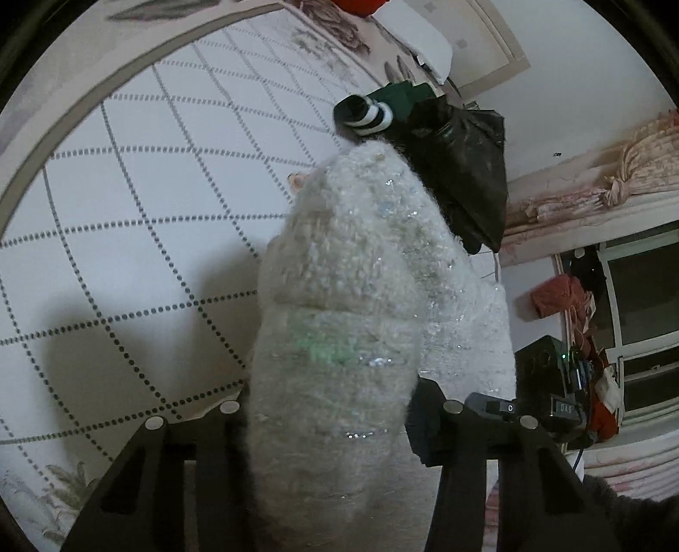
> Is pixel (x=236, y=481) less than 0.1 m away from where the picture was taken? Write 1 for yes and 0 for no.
1
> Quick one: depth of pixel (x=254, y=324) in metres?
Close to 0.176 m.
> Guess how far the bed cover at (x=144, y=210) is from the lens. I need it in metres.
0.137 m or so.
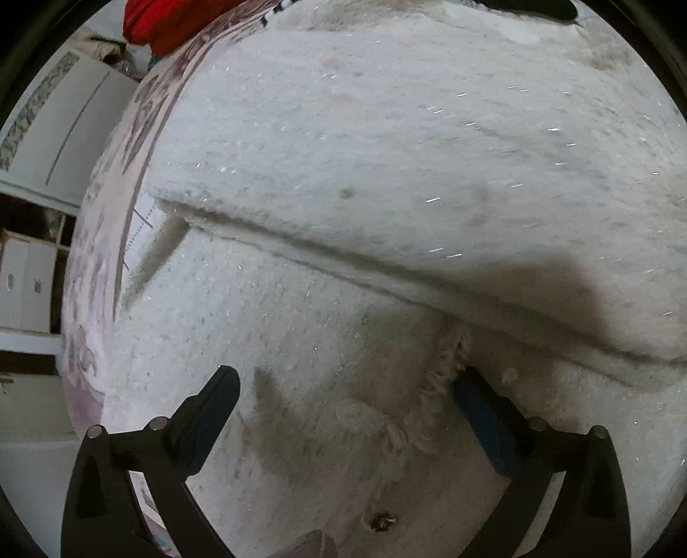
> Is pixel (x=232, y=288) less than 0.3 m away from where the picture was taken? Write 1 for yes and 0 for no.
1
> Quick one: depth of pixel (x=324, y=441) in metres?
Close to 0.120 m.
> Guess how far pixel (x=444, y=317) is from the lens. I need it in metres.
0.110 m or so.
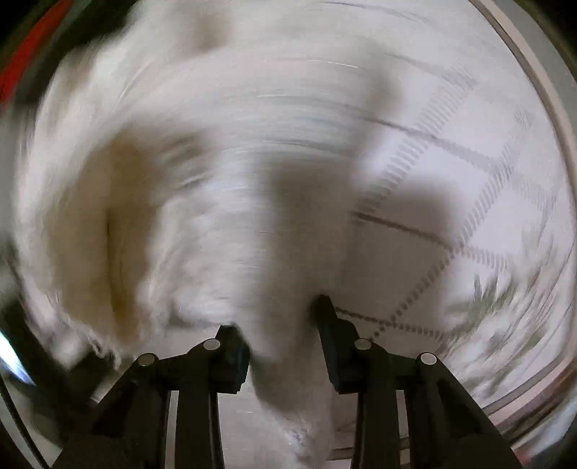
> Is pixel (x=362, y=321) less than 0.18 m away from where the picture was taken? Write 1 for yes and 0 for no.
1
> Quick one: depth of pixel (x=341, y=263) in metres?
Close to 0.102 m.
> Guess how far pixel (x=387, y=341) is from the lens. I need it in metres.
0.105 m or so.
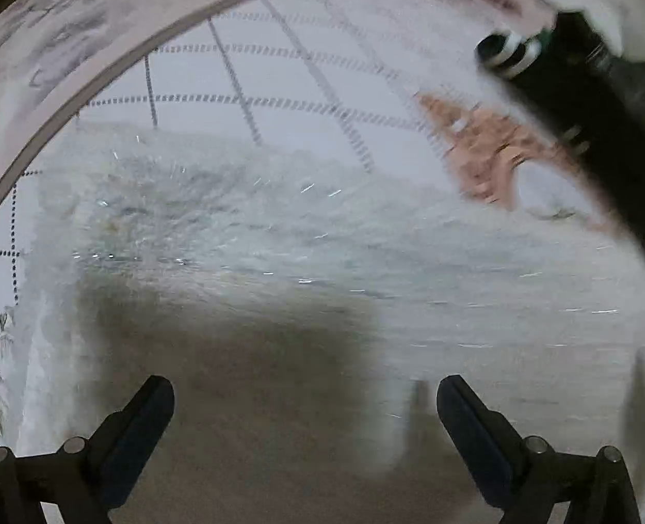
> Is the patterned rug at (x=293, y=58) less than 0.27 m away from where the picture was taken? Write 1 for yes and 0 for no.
1
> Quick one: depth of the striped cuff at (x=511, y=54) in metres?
Close to 0.208 m.
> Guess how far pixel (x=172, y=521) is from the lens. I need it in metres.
0.108 m or so.
